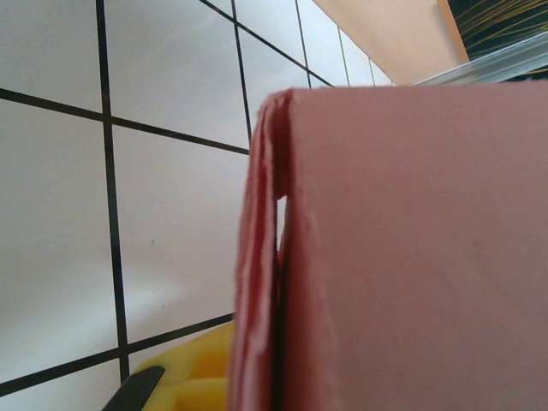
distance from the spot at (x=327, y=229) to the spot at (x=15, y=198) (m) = 0.11
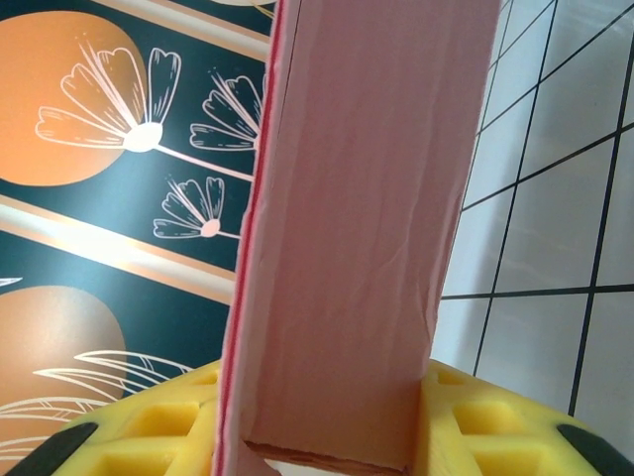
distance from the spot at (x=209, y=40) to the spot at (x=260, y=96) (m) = 0.11
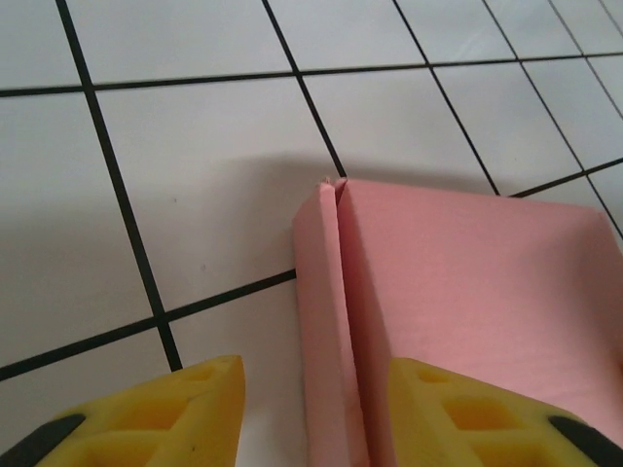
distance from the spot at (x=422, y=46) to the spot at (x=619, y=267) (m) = 0.18
